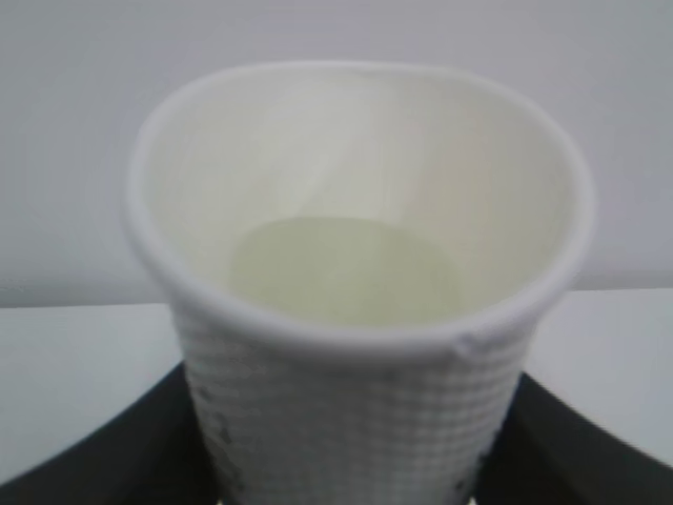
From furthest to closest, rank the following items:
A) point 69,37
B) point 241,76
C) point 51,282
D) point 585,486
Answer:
point 51,282
point 69,37
point 241,76
point 585,486

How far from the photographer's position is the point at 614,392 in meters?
0.283

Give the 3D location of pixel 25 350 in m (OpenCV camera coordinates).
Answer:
(-0.160, 0.059, 0.269)

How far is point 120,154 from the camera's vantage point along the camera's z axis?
0.893 feet

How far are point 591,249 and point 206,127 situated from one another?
0.326 m

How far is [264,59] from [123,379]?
17.2 centimetres

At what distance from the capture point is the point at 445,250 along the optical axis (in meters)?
0.134

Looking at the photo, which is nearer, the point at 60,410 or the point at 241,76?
the point at 241,76

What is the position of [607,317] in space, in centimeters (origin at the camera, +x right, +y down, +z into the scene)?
(17.6, 5.3, 33.9)

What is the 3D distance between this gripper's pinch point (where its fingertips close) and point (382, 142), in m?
0.057

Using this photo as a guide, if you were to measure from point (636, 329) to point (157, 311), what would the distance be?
0.975ft

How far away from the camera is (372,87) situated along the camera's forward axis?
12.4cm

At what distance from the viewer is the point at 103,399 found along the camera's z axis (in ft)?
0.815

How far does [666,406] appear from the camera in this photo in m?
0.278

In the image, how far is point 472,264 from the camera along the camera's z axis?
0.414 ft

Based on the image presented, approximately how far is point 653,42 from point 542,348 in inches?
7.03

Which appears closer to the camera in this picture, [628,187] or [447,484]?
[447,484]

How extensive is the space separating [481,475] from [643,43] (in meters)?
0.268

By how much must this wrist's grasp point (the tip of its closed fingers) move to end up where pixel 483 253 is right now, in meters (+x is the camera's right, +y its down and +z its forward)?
(0.032, -0.028, 0.001)

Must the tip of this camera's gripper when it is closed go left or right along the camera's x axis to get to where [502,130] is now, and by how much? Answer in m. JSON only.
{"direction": "right", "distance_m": 0.033}

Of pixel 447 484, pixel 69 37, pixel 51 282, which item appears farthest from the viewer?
pixel 51 282

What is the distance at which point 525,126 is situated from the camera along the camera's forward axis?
0.106 metres

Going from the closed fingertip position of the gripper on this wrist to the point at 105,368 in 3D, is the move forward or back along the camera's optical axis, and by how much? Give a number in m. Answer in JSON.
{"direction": "forward", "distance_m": 0.143}

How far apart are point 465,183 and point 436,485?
0.222 feet

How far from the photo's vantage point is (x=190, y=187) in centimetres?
11.0

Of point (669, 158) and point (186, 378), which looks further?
point (669, 158)

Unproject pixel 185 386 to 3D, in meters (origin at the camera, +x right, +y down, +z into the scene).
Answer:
(-0.027, 0.027, 0.093)
